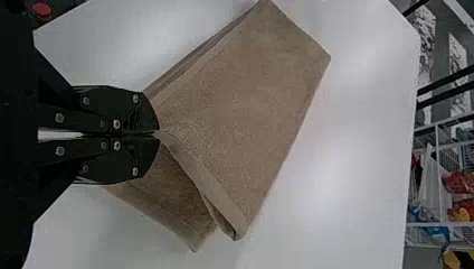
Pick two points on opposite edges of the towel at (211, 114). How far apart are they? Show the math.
True span ≈ 19.2 cm
Endpoints: (151, 84), (287, 152)
Span in pixels = √((287 − 151)² + (152 − 84)²) = 152 px
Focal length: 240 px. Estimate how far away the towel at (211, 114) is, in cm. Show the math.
Distance = focal length × true span ÷ span in pixels = 240 × 19.2 ÷ 152 = 30.3 cm
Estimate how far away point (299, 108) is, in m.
0.37
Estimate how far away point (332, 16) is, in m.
0.55
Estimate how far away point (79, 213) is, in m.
0.22
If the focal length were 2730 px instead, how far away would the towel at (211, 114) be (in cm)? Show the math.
Distance = focal length × true span ÷ span in pixels = 2730 × 19.2 ÷ 152 = 344.8 cm
